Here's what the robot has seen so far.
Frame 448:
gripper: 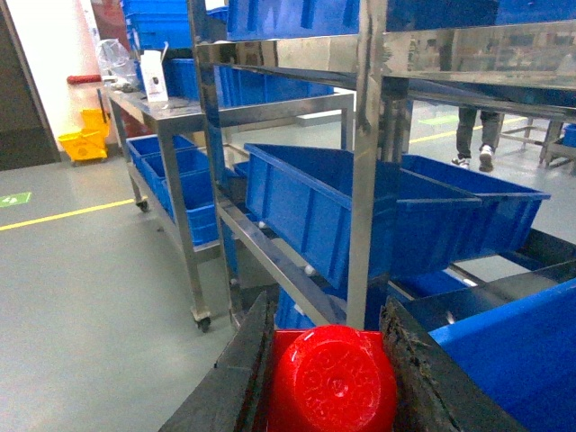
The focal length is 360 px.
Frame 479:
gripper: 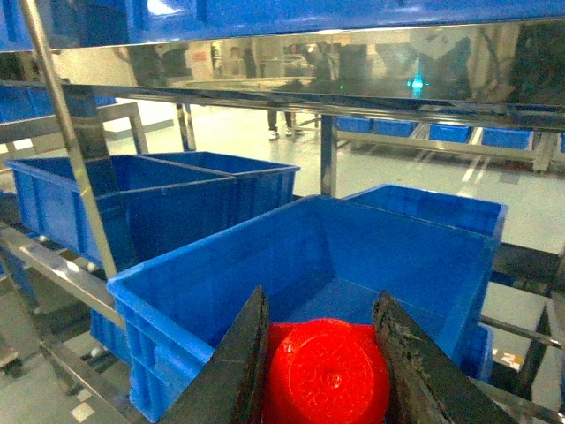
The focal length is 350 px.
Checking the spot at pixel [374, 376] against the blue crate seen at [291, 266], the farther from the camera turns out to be the blue crate seen at [291, 266].
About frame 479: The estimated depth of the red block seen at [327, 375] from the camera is 7.4 cm.
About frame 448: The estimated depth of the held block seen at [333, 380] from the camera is 7.6 cm.
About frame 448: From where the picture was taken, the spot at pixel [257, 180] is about 90.9 cm away.
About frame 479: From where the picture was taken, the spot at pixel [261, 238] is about 57.6 cm away.
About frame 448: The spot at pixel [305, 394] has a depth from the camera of 7.4 cm.
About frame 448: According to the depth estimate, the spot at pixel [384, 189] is 41.3 cm from the camera.
